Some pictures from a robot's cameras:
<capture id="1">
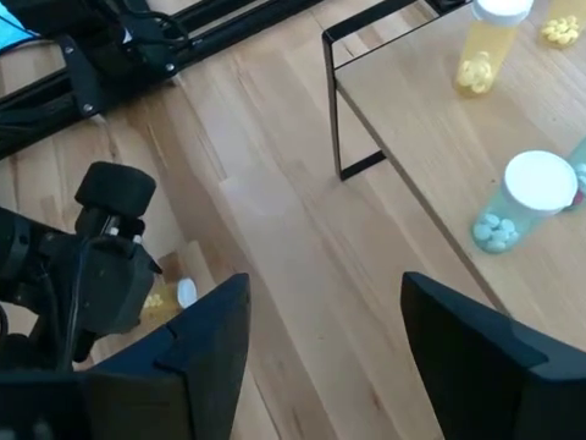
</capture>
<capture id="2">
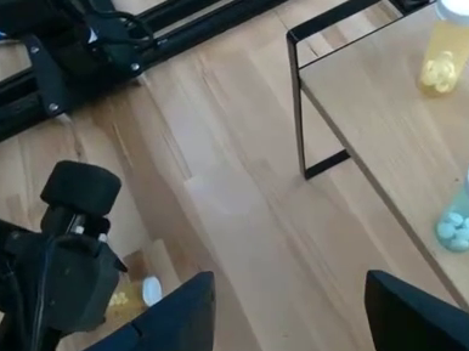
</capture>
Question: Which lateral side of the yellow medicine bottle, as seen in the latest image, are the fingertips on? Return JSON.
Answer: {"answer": "left"}

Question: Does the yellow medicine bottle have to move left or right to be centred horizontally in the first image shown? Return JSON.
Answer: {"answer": "left"}

